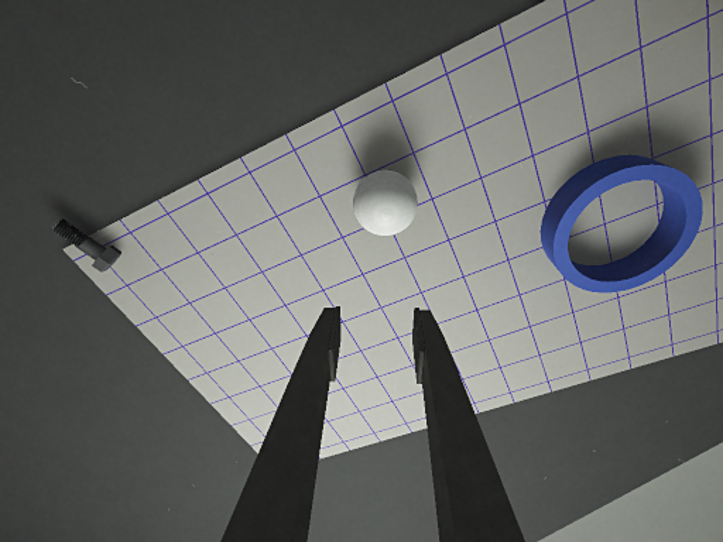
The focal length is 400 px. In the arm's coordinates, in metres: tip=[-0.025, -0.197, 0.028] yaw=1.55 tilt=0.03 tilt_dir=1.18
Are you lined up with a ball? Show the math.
Ball: at (384, 202)
Where the gripper would land: (373, 223)
Error right in the image ~ 0.007 m
Error up in the image ~ 0.014 m
Image right, in the arm's axes = (cos(yaw), sin(yaw)) = (cos(1.55), sin(1.55)) = (0.021, 1.000)
Image up, in the arm's axes = (-sin(yaw), cos(yaw)) = (-1.000, 0.021)
Move = error right * image right + error up * image up = 0.007 * (0.021, 1.000) + 0.014 * (-1.000, 0.021) = (-0.014, 0.007) m
New position = tip + move = (-0.025, -0.197) + (-0.014, 0.007) = (-0.039, -0.190) m
Distance to move = sqrt((-0.014)**2 + 0.007**2) = 0.016 m
Lined up (within 0.02 m)? 0.016 < 0.02, so yes
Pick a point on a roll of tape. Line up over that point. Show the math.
Roll of tape: at (646, 257)
Where the gripper would land: (373, 223)
Error right in the image ~ 0.202 m
Error up in the image ~ -0.039 m
Image right, in the arm's axes = (cos(yaw), sin(yaw)) = (cos(1.55), sin(1.55)) = (0.021, 1.000)
Image up, in the arm's axes = (-sin(yaw), cos(yaw)) = (-1.000, 0.021)
Move = error right * image right + error up * image up = 0.202 * (0.021, 1.000) + (-0.039) * (-1.000, 0.021) = (0.043, 0.201) m
New position = tip + move = (-0.025, -0.197) + (0.043, 0.201) = (0.018, 0.004) m
Distance to move = sqrt(0.043**2 + 0.201**2) = 0.206 m
Lined up to begin with (within 0.02 m)? 0.206 >= 0.02, so no
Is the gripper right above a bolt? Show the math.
Bolt: at (88, 246)
Where the gripper would land: (373, 223)
Error right in the image ~ -0.208 m
Error up in the image ~ -0.030 m
Image right, in the arm's axes = (cos(yaw), sin(yaw)) = (cos(1.55), sin(1.55)) = (0.021, 1.000)
Image up, in the arm's axes = (-sin(yaw), cos(yaw)) = (-1.000, 0.021)
Move = error right * image right + error up * image up = -0.208 * (0.021, 1.000) + (-0.030) * (-1.000, 0.021) = (0.026, -0.209) m
New position = tip + move = (-0.025, -0.197) + (0.026, -0.209) = (0.001, -0.406) m
Distance to move = sqrt(0.026**2 + (-0.209)**2) = 0.211 m
Lined up (within 0.02 m)? 0.211 >= 0.02, so no
